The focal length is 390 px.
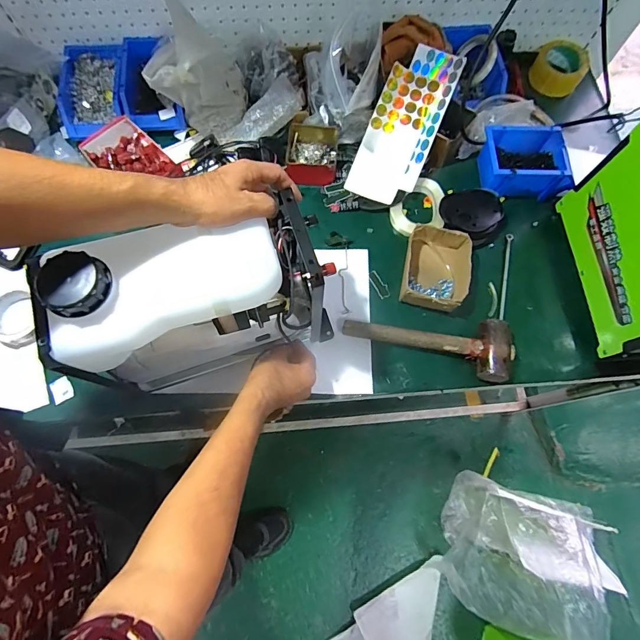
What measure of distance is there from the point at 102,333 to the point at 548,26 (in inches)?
41.99

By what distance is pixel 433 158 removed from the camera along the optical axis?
785 mm

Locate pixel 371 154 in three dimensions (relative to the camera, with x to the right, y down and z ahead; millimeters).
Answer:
(101, -326, 769)

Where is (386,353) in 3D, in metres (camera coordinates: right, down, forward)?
(0.114, 0.059, 0.673)

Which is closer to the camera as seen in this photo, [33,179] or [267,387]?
[33,179]

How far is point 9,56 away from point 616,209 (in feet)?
3.775

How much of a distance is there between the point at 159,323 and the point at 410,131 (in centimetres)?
60.7

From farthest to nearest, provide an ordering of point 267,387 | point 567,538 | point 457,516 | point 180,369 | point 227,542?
point 457,516 → point 567,538 → point 180,369 → point 267,387 → point 227,542

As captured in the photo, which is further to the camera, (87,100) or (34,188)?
(87,100)

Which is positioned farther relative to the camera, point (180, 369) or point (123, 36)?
point (123, 36)

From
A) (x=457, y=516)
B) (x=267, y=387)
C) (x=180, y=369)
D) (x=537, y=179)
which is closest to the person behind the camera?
(x=267, y=387)

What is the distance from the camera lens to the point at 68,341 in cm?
40.2

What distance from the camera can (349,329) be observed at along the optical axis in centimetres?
66.9

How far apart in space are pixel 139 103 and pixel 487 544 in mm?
1346

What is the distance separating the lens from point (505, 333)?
635 millimetres

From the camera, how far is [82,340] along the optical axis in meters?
0.405

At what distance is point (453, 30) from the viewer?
82.8cm

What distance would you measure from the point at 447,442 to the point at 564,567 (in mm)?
458

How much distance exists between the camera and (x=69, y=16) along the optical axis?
2.450 feet

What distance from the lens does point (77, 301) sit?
0.381 metres

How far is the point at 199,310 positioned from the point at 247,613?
3.764 feet

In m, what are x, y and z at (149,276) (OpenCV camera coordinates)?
(-0.187, -0.048, 0.430)

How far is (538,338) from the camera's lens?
69.4 centimetres
